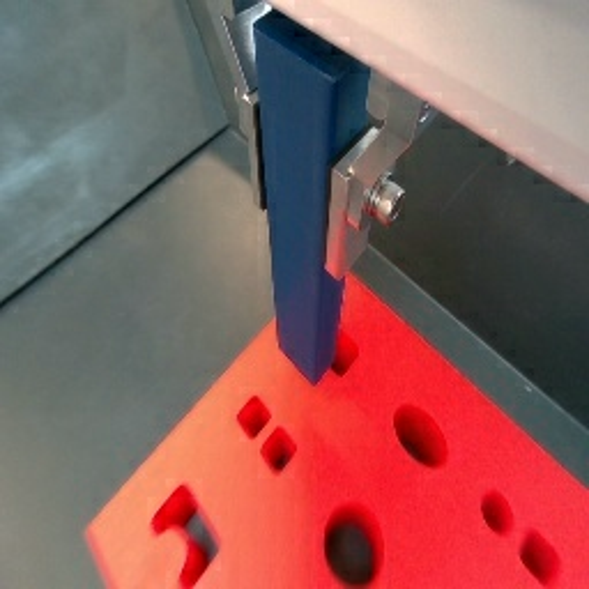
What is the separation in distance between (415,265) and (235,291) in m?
0.174

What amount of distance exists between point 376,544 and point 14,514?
10.68 inches

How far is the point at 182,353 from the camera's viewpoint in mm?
329

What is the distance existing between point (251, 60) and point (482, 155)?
0.218 meters

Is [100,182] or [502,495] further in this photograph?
[100,182]

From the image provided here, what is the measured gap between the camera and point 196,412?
25.1 centimetres

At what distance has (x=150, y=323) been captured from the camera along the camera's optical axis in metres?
0.345

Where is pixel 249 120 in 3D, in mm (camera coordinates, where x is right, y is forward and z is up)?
(-14, 130, 47)

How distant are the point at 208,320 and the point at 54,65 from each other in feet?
0.904

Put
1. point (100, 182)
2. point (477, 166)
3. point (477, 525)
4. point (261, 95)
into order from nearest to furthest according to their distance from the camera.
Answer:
point (261, 95) < point (477, 525) < point (477, 166) < point (100, 182)

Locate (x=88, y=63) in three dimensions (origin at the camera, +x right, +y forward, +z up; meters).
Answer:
(-0.224, 0.400, 0.195)

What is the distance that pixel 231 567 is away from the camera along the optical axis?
20.7cm

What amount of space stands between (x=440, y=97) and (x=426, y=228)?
264 millimetres

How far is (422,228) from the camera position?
324 mm

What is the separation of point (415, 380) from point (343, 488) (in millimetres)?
76

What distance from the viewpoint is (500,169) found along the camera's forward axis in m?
0.263

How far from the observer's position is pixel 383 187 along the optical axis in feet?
0.359

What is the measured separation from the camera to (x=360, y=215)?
0.380 ft

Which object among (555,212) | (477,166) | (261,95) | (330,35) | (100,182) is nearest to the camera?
(330,35)

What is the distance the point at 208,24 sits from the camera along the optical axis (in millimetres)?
435

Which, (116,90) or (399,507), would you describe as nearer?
(399,507)

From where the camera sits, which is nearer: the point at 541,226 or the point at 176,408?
the point at 541,226

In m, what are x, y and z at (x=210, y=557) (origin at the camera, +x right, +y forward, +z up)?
(-0.053, 0.244, -0.136)
